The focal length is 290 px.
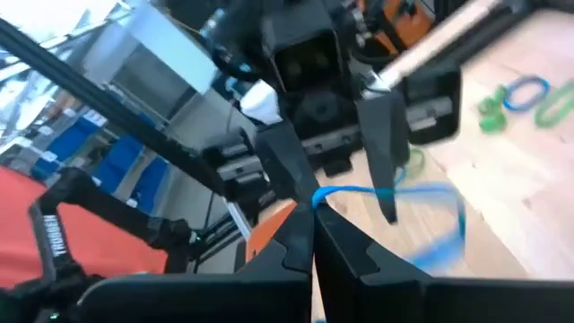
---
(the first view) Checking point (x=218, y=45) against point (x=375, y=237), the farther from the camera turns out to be point (x=375, y=237).
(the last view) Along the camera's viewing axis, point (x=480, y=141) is 44cm out.
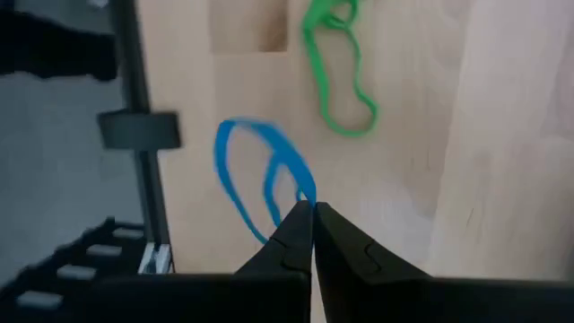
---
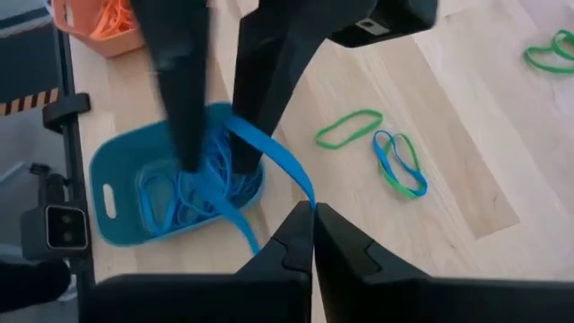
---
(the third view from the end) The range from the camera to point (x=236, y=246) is 238cm.
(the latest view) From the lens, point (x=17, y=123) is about 134cm away.
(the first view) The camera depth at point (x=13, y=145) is 286cm.
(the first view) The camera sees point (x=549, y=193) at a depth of 34cm.
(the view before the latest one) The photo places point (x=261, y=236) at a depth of 21cm.
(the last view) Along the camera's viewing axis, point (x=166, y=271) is 29cm out.
